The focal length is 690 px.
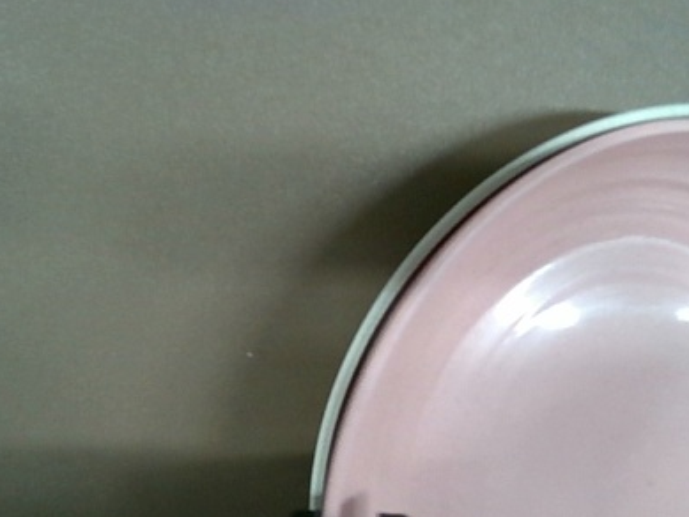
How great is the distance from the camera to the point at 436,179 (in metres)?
0.17

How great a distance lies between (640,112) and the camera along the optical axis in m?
0.18

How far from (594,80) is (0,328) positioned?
15.7 cm

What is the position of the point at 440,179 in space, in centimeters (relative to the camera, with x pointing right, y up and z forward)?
(2.4, 2.0, 17.4)

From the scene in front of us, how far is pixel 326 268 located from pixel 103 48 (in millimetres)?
69

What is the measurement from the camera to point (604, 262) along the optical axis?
0.15 m

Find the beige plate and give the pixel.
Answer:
(654, 115)

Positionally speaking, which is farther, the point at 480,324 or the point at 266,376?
the point at 266,376

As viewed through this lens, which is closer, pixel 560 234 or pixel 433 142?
pixel 560 234

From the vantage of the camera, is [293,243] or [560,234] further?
[293,243]

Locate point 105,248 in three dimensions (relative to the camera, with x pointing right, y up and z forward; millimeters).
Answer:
(-54, 2, 161)

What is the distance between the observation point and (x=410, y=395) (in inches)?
5.76

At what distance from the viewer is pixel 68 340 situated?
163mm

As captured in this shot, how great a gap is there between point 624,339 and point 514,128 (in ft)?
0.20

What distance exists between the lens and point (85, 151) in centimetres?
15.7

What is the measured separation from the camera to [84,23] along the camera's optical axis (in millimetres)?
152

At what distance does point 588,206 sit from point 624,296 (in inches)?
1.07

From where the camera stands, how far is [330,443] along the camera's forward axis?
144 millimetres
